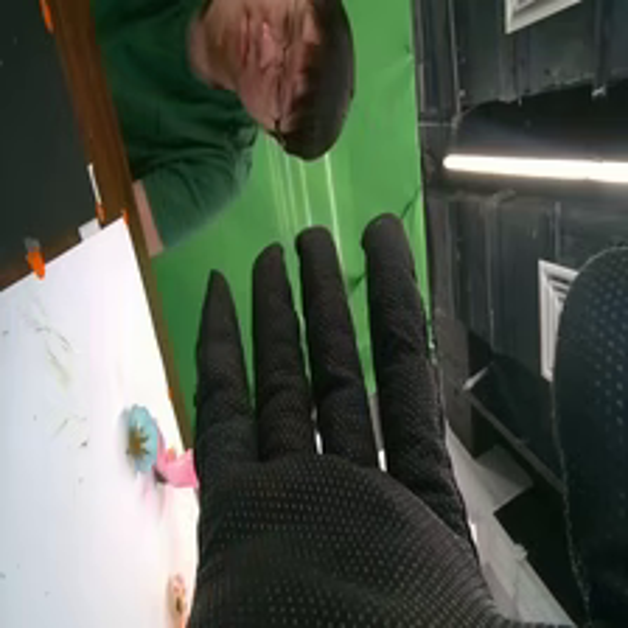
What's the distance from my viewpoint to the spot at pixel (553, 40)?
1.98 meters.

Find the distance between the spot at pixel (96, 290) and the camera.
0.32 meters.

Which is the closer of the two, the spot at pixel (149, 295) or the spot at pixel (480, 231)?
The spot at pixel (149, 295).

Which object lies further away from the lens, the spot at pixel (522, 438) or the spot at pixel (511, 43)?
The spot at pixel (522, 438).

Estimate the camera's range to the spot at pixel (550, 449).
2.88 meters.

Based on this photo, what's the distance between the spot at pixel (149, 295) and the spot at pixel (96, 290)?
0.15 meters.

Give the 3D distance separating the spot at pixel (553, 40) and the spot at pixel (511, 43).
0.31 meters.

